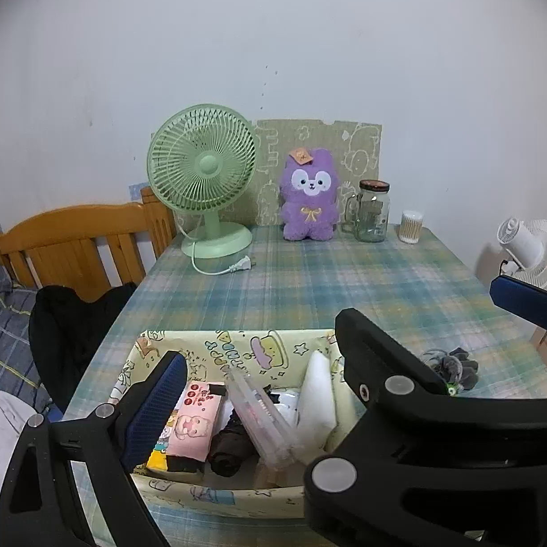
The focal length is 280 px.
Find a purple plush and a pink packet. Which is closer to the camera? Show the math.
Purple plush: at (309, 211), depth: about 61.0 cm
Pink packet: at (190, 436), depth: about 20.9 cm
Depths: 20.9 < 61.0
Closer: pink packet
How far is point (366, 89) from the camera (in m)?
0.543
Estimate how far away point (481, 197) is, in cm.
68.6
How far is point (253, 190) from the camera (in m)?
0.688
